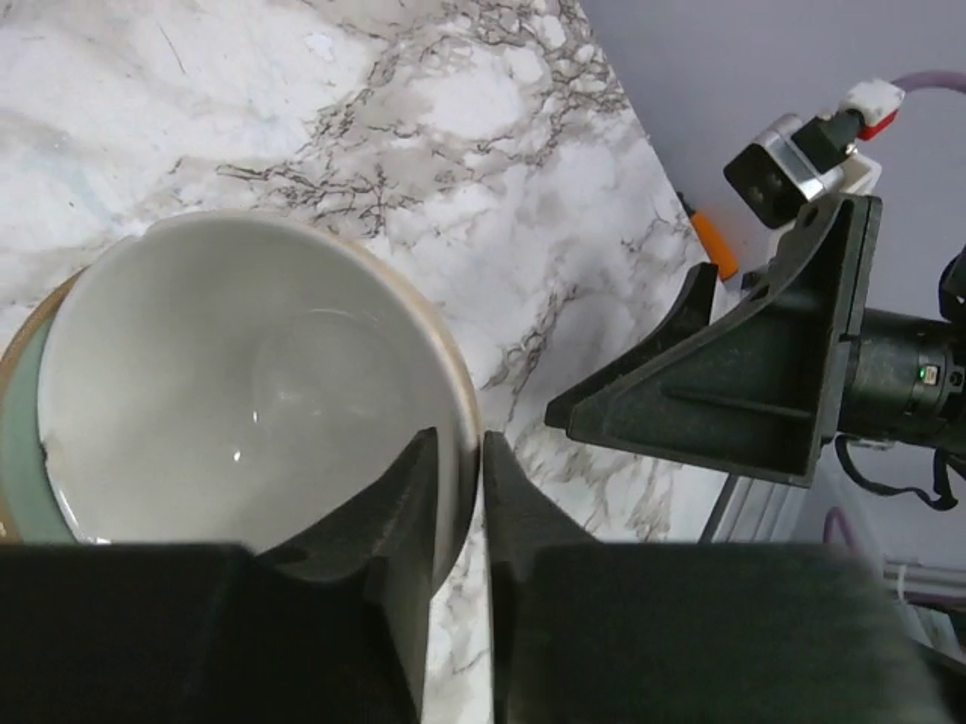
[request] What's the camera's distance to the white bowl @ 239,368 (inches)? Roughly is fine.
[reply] Relative to the camera, the white bowl @ 239,368 sits at a depth of 7 in.
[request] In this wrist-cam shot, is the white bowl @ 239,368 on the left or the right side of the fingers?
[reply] Relative to my fingers, the white bowl @ 239,368 is on my left.
